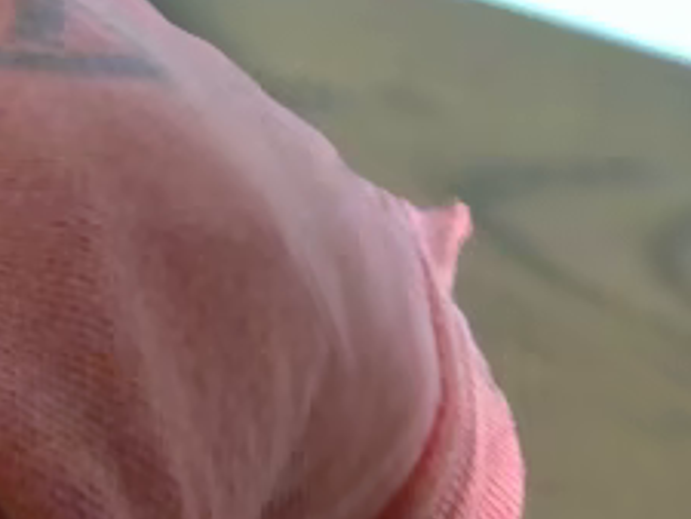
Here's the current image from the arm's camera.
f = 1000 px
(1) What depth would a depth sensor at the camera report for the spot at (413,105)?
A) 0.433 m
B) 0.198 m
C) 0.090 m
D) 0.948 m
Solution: A
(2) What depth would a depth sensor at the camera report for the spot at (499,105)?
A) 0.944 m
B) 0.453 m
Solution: B
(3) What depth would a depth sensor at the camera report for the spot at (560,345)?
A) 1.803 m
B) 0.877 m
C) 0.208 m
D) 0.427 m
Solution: D
